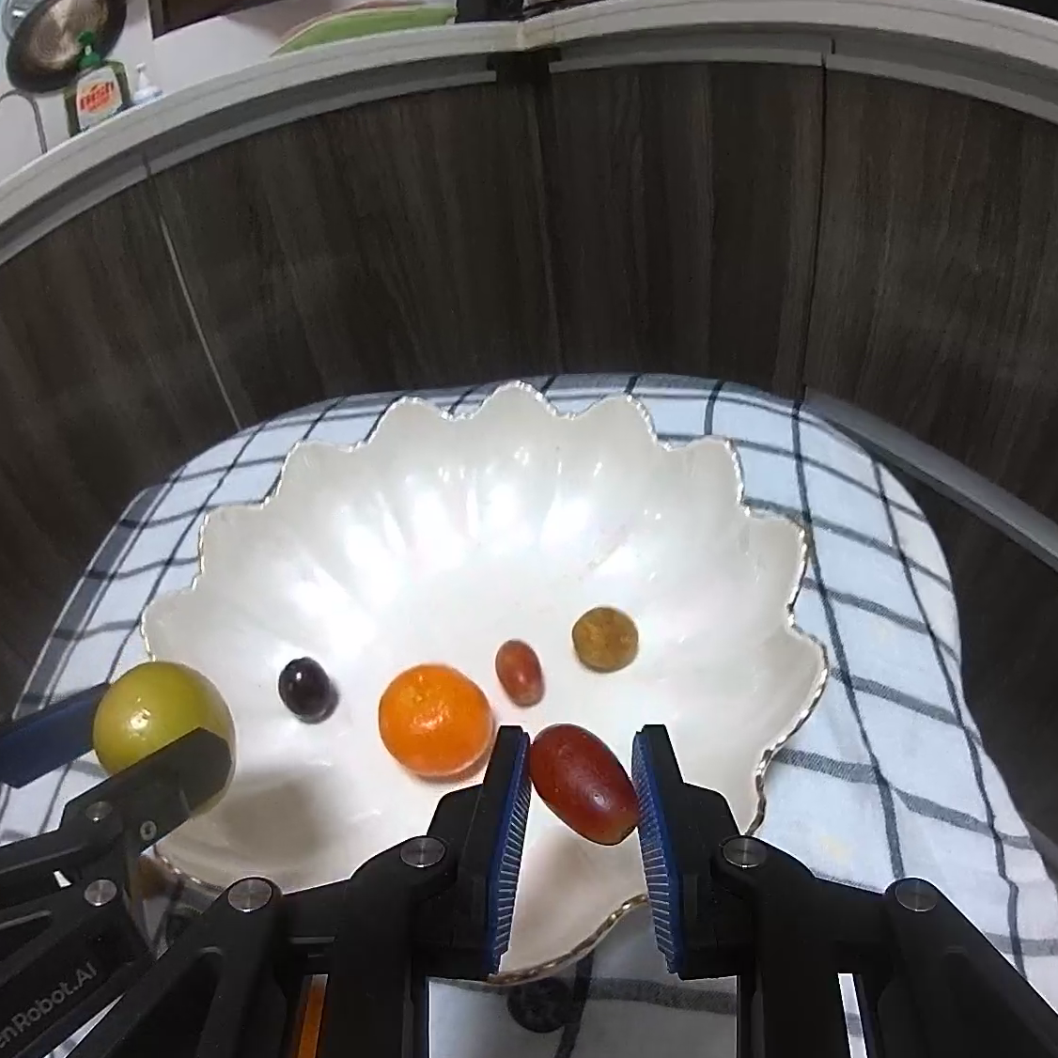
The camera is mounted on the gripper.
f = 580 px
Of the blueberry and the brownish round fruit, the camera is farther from the brownish round fruit.
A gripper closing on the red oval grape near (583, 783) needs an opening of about 17 millimetres.
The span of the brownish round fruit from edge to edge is 28 millimetres.
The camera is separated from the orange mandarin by 204 millimetres.
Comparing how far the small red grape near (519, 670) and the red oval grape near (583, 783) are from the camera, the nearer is the red oval grape.
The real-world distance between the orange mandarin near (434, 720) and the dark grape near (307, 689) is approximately 73 millimetres.
